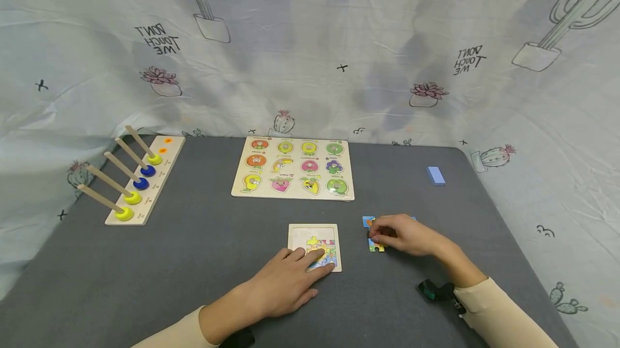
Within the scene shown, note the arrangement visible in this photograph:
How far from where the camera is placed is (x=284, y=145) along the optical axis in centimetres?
65.7

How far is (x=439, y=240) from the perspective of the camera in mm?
401

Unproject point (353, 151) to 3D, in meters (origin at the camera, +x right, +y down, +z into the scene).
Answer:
(0.119, -0.075, 0.665)

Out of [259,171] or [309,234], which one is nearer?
[309,234]

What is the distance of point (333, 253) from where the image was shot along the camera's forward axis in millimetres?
475

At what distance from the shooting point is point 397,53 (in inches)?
18.37

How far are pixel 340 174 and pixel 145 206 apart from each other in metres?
0.463

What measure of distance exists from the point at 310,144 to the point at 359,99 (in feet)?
0.641

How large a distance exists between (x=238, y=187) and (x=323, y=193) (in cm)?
20.9

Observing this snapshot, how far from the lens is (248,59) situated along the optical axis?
1.565 feet

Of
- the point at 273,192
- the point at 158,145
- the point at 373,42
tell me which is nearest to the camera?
the point at 373,42

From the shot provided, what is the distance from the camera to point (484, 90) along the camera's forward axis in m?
0.520

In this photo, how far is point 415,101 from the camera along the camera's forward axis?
0.573 metres

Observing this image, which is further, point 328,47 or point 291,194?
point 291,194

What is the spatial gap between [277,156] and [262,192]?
0.133 m

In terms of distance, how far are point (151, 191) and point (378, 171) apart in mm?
566

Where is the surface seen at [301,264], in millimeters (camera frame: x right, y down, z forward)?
(-20, 179, 400)

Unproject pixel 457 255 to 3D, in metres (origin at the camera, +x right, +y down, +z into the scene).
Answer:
(0.243, 0.153, 0.379)

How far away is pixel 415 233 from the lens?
0.412 meters

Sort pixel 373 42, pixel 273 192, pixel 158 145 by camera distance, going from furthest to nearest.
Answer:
1. pixel 158 145
2. pixel 273 192
3. pixel 373 42

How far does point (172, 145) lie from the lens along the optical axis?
0.623 metres

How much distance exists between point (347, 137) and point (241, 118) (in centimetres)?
31.2

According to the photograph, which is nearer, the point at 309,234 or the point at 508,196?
the point at 309,234
